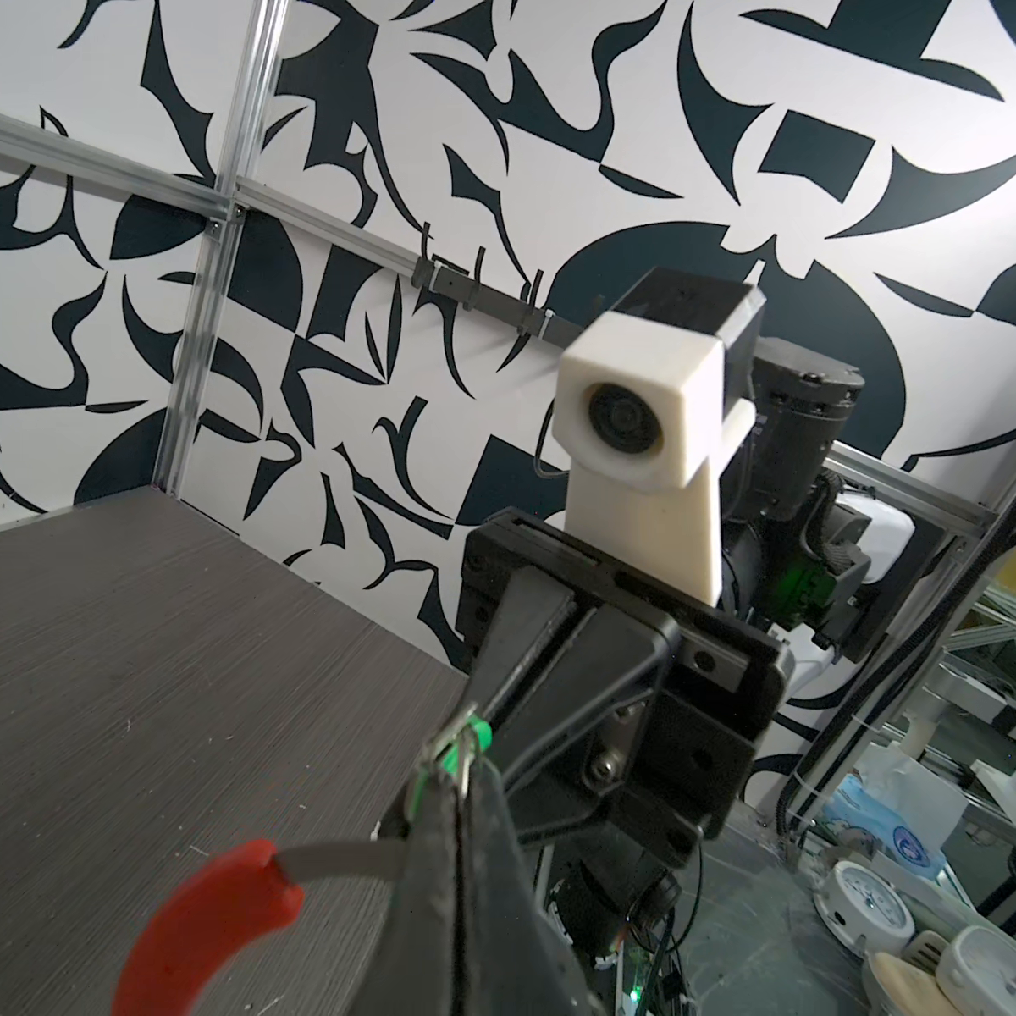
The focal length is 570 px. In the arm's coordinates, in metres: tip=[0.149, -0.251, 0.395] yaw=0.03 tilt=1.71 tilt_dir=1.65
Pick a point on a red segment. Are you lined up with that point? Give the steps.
Red segment: pixel (207, 908)
Going straight down, the gripper lands at: (451, 814)
Gap right in the picture ≈ -0.034 m
Gap up in the picture ≈ 0.001 m
Picture right, in the arm's axes = (cos(yaw), sin(yaw)) = (cos(0.03), sin(0.03)) = (1.000, 0.030)
Picture up, in the arm's axes = (-sin(yaw), cos(yaw)) = (-0.030, 1.000)
Move = gap right × picture right + gap up × picture up = -0.034 × (1.000, 0.030) + 0.001 × (-0.030, 1.000) = (-0.034, 0.000) m
New position = tip + move = (0.149, -0.251) + (-0.034, 0.000) = (0.115, -0.251) m
Length of the move = √((-0.034)² + 0.000²) = 0.034 m
Lined up (within 0.02 m)? 0.034 ≥ 0.02, so no
